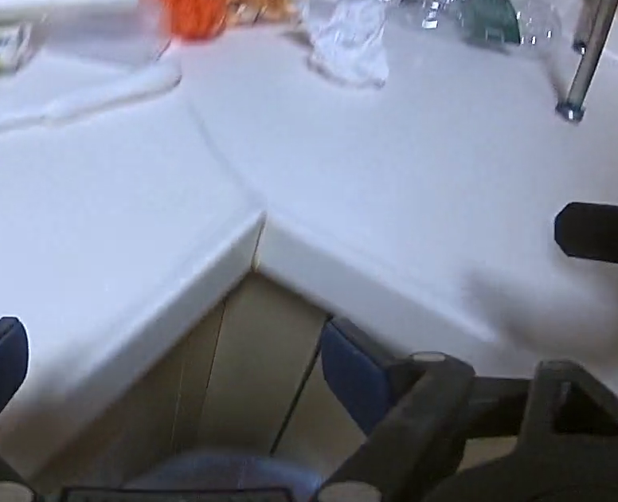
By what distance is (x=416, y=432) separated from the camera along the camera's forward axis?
82mm

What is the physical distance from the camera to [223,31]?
473 millimetres

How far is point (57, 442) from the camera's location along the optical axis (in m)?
0.209

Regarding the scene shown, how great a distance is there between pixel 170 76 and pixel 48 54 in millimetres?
102

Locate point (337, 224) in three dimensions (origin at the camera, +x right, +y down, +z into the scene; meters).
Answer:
(0.015, -0.014, 0.312)

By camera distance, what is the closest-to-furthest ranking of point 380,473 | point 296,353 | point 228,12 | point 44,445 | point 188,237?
point 380,473, point 44,445, point 188,237, point 296,353, point 228,12

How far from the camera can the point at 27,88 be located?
0.352m

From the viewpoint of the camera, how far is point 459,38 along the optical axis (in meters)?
0.580

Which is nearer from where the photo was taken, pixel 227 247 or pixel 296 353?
pixel 227 247

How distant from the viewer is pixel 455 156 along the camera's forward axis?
39.8 cm

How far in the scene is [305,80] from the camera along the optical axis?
1.425 ft

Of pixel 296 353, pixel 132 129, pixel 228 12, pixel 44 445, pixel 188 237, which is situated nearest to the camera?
pixel 44 445

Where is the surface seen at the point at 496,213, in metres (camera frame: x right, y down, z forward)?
(0.117, -0.021, 0.356)

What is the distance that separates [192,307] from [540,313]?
178mm

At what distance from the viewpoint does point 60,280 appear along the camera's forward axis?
9.50 inches

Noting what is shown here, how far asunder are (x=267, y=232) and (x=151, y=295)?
0.256 ft

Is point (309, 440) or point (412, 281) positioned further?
point (309, 440)

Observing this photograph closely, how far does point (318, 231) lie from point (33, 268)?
5.53 inches

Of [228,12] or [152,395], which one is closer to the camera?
[152,395]

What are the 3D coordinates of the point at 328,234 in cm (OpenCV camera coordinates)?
(1.0, -0.8, 30.4)

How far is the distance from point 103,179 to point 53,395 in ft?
0.445

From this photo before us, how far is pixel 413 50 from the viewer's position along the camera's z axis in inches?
20.90

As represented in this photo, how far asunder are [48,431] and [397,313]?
0.559 feet
